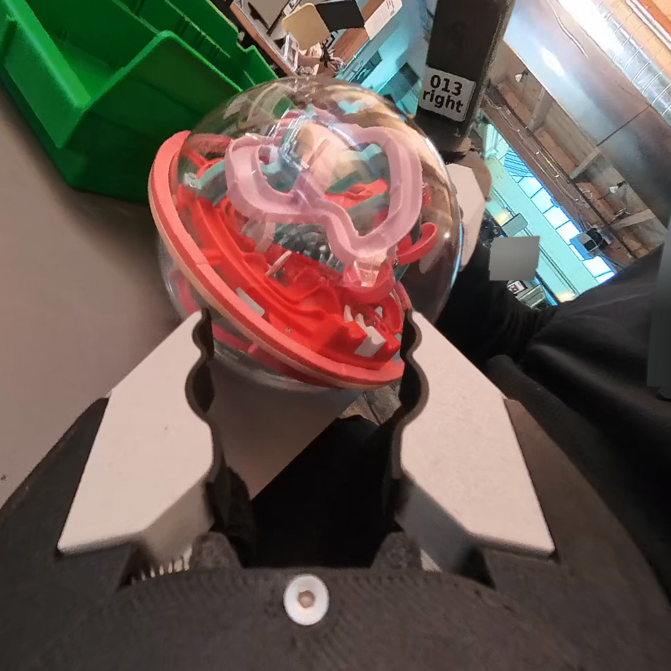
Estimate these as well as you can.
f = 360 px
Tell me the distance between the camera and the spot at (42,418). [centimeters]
12.0cm
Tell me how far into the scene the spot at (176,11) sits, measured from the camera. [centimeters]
33.8cm
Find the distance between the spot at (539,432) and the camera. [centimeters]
8.3cm
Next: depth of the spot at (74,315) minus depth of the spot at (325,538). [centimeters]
-3.5cm
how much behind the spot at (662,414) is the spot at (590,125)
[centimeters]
358.9cm
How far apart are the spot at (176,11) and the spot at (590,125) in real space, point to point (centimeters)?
461.6cm
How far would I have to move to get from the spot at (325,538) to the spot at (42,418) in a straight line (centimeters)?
14.5cm
